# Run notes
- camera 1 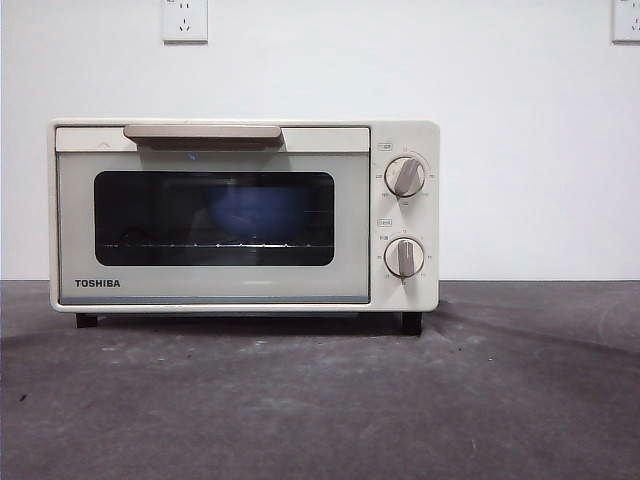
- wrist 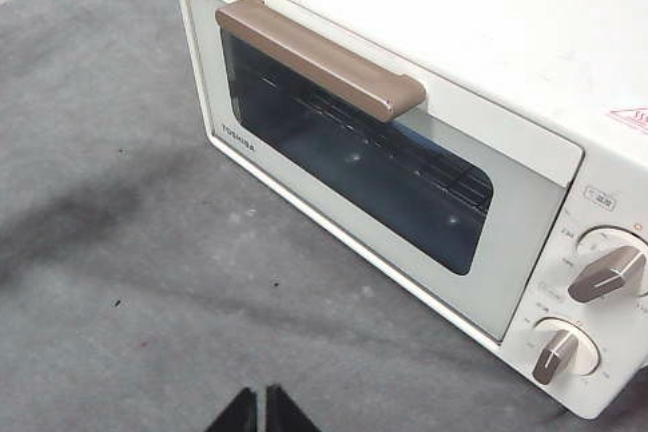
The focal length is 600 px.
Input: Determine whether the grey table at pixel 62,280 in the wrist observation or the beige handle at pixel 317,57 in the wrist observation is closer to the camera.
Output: beige handle
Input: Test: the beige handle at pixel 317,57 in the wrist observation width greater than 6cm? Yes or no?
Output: No.
